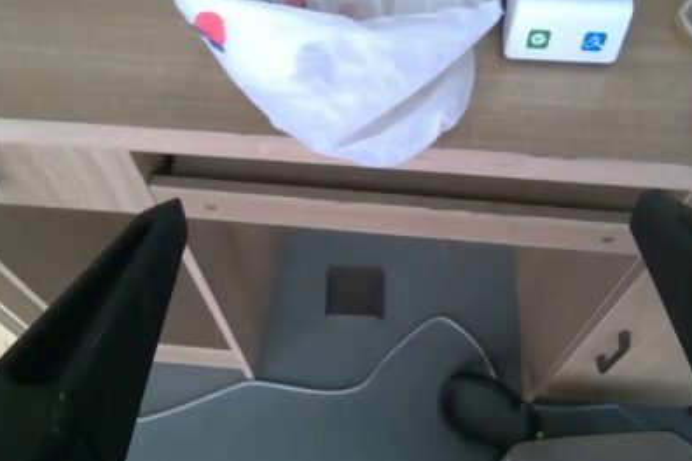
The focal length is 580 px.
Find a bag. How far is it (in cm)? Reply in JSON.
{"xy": [318, 37], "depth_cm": 39.0}
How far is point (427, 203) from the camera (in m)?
0.545
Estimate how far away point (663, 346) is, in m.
0.762
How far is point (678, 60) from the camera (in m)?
0.506
